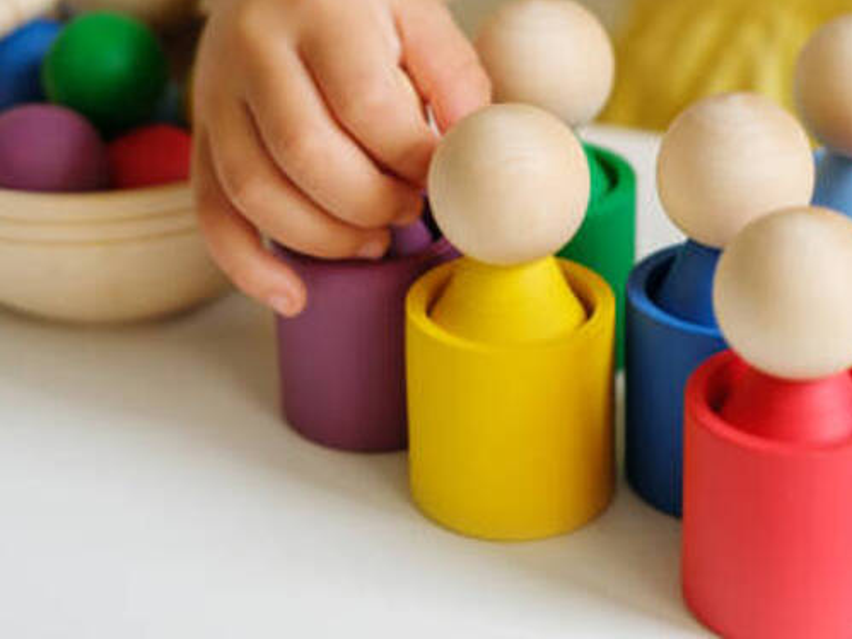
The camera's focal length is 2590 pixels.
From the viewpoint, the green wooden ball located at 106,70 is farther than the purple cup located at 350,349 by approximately 4 in.
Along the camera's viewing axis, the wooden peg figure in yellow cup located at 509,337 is 20 in out.
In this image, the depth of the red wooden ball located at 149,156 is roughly 24 in.
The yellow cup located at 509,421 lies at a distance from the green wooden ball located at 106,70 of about 7 in.
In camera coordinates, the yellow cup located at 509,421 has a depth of 20 in.
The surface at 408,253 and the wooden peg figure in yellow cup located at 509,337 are 2 in apart.
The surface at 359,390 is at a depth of 22 in.
